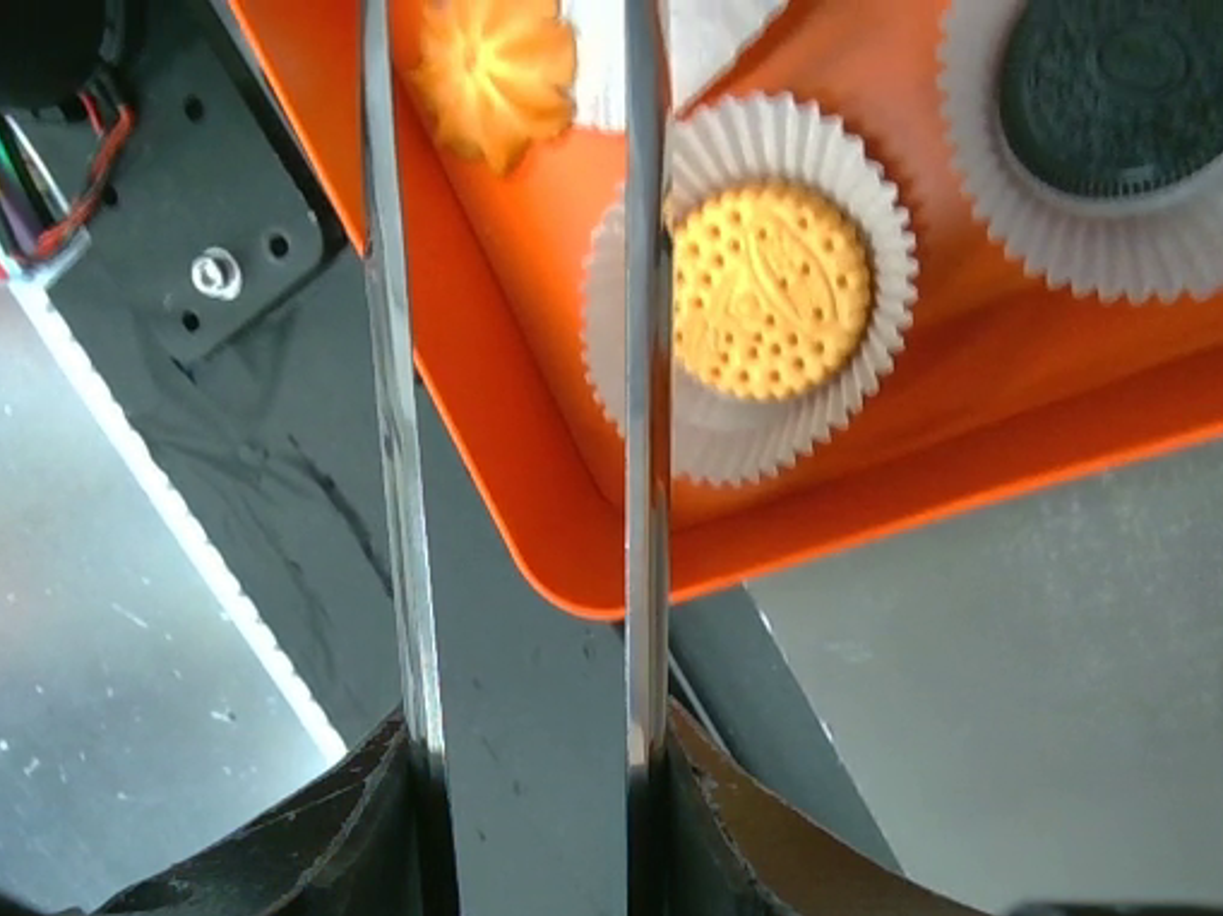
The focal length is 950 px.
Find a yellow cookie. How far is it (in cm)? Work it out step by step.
Location: (772, 265)
Edges: (772, 183), (772, 397)
Size in pixels = 397 − 183 = 214 px
Real size ≈ 4.6 cm
Distance from the camera = focal length × real size / size in pixels = 950 × 4.6 / 214 = 20.4 cm
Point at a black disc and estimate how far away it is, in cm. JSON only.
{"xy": [1125, 94], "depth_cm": 17.2}
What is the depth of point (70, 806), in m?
0.401
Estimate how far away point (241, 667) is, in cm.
33.1
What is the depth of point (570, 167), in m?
0.223
